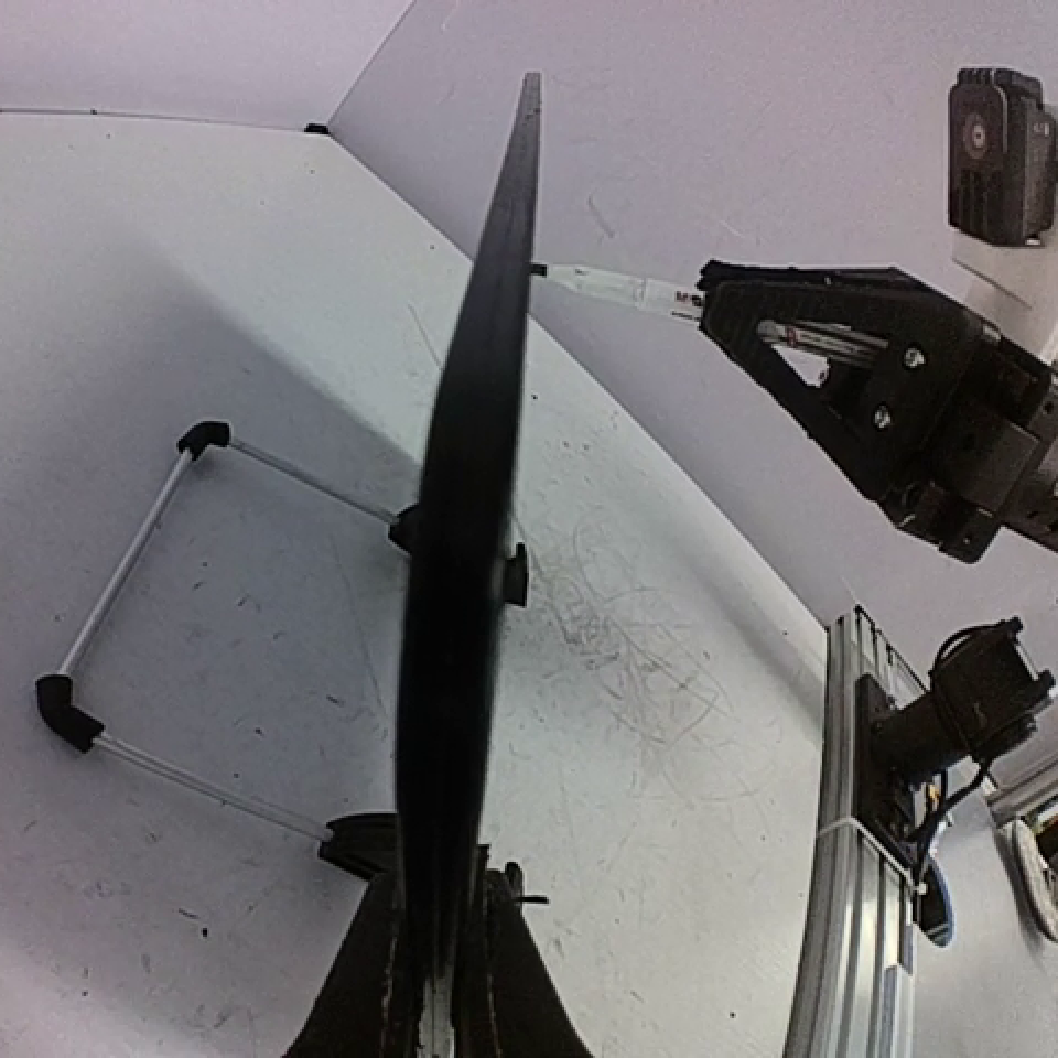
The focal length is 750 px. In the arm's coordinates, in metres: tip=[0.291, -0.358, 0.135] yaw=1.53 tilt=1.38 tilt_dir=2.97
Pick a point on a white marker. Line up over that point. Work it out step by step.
White marker: at (651, 296)
Going straight down, the gripper lands at: (167, 1020)
Gap right in the picture ≈ 0.038 m
Gap up in the picture ≈ 0.162 m
Picture right, in the arm's axes = (cos(yaw), sin(yaw)) = (cos(1.53), sin(1.53)) = (0.041, 0.999)
Picture up, in the arm's axes = (-sin(yaw), cos(yaw)) = (-0.999, 0.041)
Move = gap right × picture right + gap up × picture up = 0.038 × (0.041, 0.999) + 0.162 × (-0.999, 0.041) = (-0.160, 0.045) m
Target = tip + move = (0.291, -0.358) + (-0.160, 0.045) = (0.131, -0.313) m
Distance to move = √((-0.160)² + 0.045²) = 0.166 m
Lined up before moving (within 0.02 m)? 0.166 ≥ 0.02, so no
